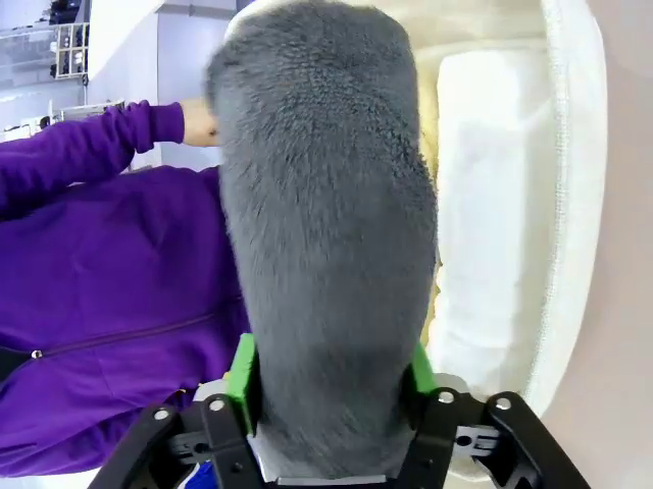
Q1. How far back from the lens is pixel (394, 83)?
A1. roughly 3.6 inches

Q2. Need depth of pixel (643, 227) from the camera.
A2. roughly 6.8 inches

Q3. Straight-line distance, pixel (74, 448) to pixel (643, 227)?
A3. roughly 25.3 inches

Q4. Does pixel (609, 279) appear deeper in the image than pixel (74, 448)?
A4. no

Q5. what is distance of pixel (540, 455) to the camera
A5. roughly 2.8 inches

Q6. I need to know: is pixel (482, 16) nearer the camera than pixel (363, 359) is?
A6. no

